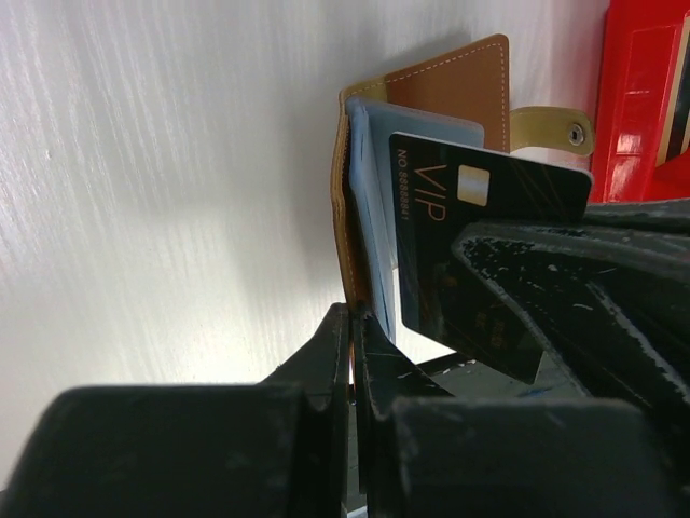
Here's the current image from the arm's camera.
Question: What is the distance between the camera and pixel (512, 433)? Answer in a sentence.
Answer: It's roughly 32 mm from the lens.

Question: Compute the depth of pixel (207, 331) in camera coordinates. Tell me briefly.
Answer: Maybe 209 mm.

Question: What's the straight distance from pixel (207, 331) over to pixel (672, 364)? Answer in a sentence.
Answer: The distance is about 185 mm.

Question: distance from camera to pixel (303, 145)? Tell me briefly.
Answer: Estimated at 185 mm.

Question: i need the depth for pixel (284, 340)
Tell me briefly.
Answer: About 231 mm.

Question: Pixel (408, 37) — depth? Answer in a sentence.
Answer: It's roughly 181 mm from the lens.

Question: If I drew a straight line from pixel (408, 37) to pixel (512, 433), how long would it be? Tell me briefly.
Answer: roughly 185 mm

